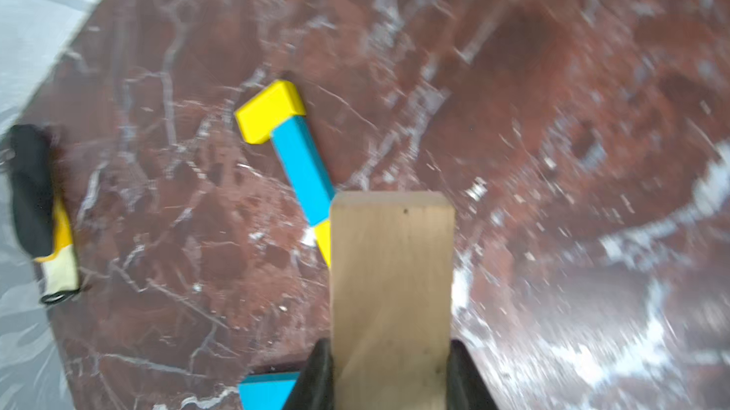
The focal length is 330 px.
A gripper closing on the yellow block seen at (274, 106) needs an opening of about 3.4 cm.
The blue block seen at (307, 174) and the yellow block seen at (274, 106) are 6.5 cm apart.
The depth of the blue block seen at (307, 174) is 29.0 cm.
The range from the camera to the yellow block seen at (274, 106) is 29.9 cm.
